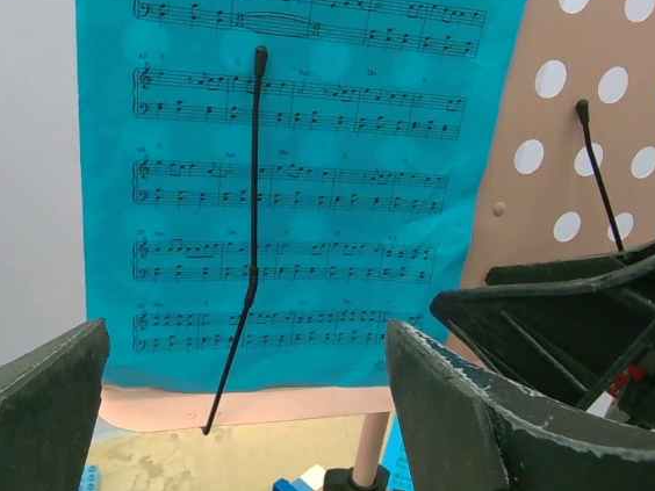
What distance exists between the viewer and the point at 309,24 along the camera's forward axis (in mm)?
227

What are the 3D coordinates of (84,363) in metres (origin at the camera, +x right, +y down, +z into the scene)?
(-0.061, 0.030, 0.119)

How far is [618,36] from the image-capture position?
28.6 cm

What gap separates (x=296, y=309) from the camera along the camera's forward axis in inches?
11.15

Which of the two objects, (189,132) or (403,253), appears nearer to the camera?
(189,132)

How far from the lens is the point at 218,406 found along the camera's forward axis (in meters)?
0.277

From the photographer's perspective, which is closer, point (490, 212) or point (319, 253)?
point (319, 253)

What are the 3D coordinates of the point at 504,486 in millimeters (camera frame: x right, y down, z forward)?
(26, 36, 78)

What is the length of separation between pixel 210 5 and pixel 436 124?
0.414 ft

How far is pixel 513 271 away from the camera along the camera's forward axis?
31.3 centimetres

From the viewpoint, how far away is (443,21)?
246 mm

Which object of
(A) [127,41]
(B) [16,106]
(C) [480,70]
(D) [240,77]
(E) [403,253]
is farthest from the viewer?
(B) [16,106]

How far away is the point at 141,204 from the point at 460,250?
177 millimetres

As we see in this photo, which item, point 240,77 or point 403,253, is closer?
point 240,77

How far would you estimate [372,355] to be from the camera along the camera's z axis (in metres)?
0.306

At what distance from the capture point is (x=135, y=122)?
218 mm

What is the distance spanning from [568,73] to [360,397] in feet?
0.713

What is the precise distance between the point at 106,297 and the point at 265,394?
0.355 ft

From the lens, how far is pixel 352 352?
0.991 feet

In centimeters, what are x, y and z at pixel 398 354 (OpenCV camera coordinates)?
(1.9, 2.9, 13.5)

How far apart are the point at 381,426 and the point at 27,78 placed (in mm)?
551

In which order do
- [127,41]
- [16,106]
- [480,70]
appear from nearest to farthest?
[127,41] → [480,70] → [16,106]

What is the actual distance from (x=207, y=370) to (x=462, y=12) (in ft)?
0.752
